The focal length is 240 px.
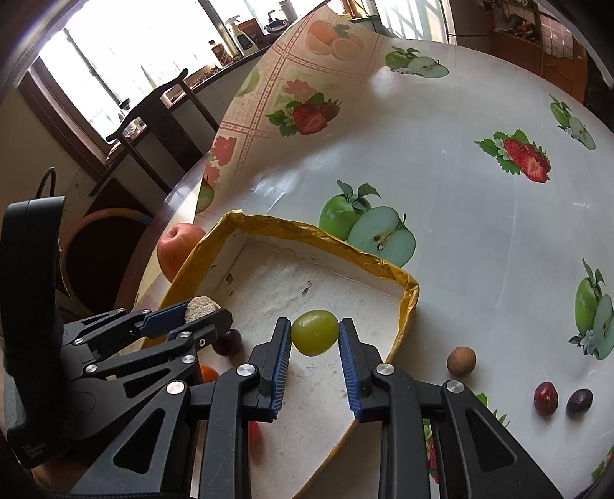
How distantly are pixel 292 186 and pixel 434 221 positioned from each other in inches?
5.88

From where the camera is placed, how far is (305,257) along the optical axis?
0.692 ft

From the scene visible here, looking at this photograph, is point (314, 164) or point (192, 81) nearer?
point (314, 164)

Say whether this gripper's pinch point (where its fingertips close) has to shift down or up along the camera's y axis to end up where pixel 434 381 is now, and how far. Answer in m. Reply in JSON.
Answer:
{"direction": "down", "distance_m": 0.047}

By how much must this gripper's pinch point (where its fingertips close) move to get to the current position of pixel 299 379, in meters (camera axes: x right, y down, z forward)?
(-0.012, 0.053, 0.039)

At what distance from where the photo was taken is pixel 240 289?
22.4 centimetres

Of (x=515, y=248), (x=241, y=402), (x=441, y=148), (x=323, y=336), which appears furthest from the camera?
(x=441, y=148)

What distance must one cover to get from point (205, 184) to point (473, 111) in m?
0.344

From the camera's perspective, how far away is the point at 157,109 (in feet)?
2.254

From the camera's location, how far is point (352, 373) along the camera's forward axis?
0.079 m

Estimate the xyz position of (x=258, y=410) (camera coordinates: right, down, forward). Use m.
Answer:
(-0.018, 0.049, 0.066)

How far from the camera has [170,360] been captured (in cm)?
9.7

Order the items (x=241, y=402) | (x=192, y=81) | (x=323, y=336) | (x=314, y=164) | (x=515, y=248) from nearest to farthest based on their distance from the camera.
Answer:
(x=241, y=402)
(x=323, y=336)
(x=515, y=248)
(x=314, y=164)
(x=192, y=81)

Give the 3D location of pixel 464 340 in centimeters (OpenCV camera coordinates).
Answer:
(11.0, 5.5, 14.0)

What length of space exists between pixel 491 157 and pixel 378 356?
21.0 centimetres

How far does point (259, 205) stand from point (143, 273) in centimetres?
31.4

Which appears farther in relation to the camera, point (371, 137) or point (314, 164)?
point (314, 164)

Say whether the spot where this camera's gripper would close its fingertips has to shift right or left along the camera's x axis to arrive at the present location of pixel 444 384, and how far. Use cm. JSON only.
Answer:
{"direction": "right", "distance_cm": 4.6}

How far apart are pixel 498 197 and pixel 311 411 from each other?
23.2 centimetres

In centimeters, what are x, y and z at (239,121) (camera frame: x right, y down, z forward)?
(-9.5, -18.4, 25.3)

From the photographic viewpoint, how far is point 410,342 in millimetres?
156

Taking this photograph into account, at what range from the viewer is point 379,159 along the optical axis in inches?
8.18

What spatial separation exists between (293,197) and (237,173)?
0.102m

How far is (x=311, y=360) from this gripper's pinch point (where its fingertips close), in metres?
0.058

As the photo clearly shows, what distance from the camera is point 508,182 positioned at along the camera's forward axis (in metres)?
0.149

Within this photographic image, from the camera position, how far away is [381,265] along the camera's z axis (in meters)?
0.153

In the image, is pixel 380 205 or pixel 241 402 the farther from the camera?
pixel 380 205
